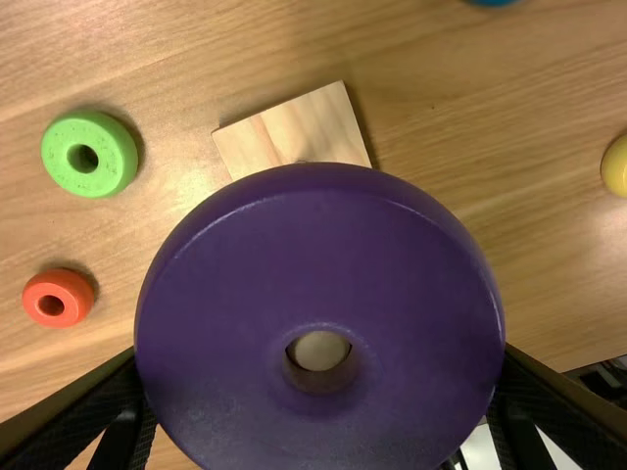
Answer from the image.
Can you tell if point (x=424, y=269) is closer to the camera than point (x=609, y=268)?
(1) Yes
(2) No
(1)

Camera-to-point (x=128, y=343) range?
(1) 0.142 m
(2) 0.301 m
(2)

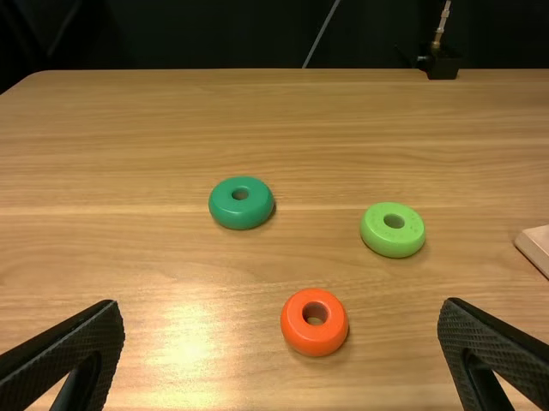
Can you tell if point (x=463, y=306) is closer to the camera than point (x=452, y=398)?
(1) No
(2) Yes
(2)

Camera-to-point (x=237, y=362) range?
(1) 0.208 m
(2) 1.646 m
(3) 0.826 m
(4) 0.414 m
(1)

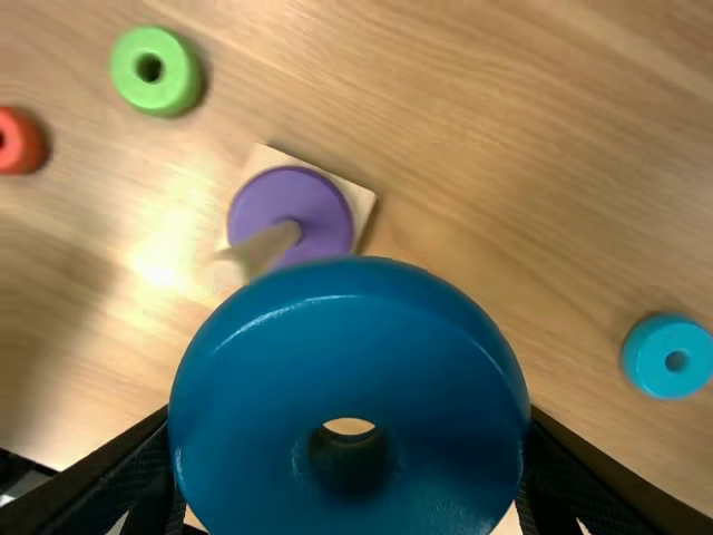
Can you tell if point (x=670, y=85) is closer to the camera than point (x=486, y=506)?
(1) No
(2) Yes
(1)

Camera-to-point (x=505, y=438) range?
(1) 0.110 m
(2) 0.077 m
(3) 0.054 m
(2)

